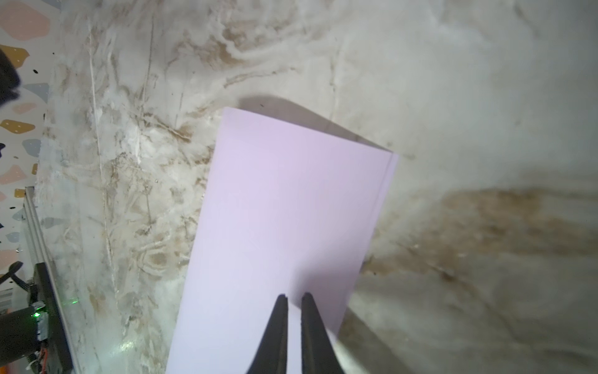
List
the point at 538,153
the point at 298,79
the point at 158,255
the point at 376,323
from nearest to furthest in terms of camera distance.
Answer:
the point at 538,153 → the point at 376,323 → the point at 298,79 → the point at 158,255

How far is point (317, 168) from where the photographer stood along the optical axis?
98mm

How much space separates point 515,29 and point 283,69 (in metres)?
0.091

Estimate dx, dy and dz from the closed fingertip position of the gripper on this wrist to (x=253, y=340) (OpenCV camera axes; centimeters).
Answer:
(-2.2, 3.2, 2.4)

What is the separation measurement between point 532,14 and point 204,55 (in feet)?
0.541

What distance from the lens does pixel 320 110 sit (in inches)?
4.00

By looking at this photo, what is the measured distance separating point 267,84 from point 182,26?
10.5 centimetres

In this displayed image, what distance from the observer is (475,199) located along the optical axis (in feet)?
0.234

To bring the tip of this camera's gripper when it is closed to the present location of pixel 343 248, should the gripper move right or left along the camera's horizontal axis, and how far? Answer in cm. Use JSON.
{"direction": "right", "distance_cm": 2.2}

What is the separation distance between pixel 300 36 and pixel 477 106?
3.29 inches

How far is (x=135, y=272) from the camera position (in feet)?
0.639

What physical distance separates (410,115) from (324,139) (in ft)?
0.116

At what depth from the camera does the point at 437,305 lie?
0.076 metres

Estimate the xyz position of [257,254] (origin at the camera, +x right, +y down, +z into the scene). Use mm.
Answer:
(-21, 36, 115)

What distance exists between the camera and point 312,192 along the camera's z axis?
99mm

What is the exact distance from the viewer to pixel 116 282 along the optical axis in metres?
0.215

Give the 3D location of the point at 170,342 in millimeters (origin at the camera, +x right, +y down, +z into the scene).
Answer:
(-97, 115, 164)

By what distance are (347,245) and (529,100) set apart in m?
0.075

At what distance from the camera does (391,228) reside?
84mm

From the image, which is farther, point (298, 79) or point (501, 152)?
point (298, 79)

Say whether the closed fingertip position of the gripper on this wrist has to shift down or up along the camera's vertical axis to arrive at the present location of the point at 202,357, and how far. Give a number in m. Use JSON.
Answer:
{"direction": "down", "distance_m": 0.058}

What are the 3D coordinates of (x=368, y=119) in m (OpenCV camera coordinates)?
(0.032, -0.026, 0.090)

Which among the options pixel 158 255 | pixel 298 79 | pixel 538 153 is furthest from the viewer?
pixel 158 255

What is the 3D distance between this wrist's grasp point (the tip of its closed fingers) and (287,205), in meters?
0.042

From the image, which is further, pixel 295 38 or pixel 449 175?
pixel 295 38

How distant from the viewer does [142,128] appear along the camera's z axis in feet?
0.635

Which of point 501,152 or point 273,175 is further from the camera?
point 273,175
